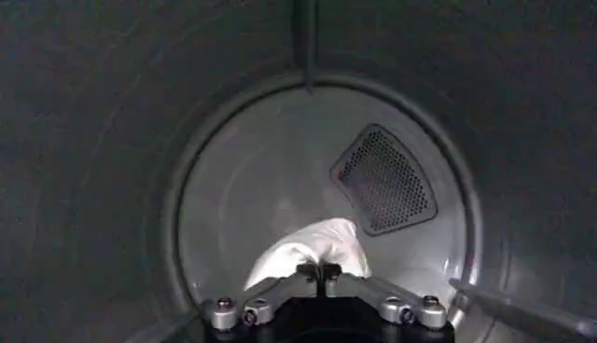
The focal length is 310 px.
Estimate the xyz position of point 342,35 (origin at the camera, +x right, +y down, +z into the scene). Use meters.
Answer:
(0.082, -0.253, 0.570)

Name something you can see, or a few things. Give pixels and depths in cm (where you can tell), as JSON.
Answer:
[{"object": "dryer", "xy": [112, 169]}, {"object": "perforated vent", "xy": [384, 179], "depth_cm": 68.1}]

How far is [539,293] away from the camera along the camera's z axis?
479 mm

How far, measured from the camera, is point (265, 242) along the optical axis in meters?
0.695

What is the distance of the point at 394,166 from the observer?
68.0 cm

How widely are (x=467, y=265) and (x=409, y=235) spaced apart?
0.125m

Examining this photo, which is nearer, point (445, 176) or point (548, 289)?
point (548, 289)

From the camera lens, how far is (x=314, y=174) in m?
0.700

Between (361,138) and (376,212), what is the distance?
169mm

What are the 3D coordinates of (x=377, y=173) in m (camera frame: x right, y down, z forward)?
(0.174, 0.003, 0.684)

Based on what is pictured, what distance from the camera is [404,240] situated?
2.147 feet

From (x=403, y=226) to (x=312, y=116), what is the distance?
0.314m

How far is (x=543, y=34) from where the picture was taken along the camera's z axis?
413mm

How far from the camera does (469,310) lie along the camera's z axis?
581mm

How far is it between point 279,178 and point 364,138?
212mm

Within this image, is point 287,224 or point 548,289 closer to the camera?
point 548,289

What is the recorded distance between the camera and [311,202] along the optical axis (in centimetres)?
69.5
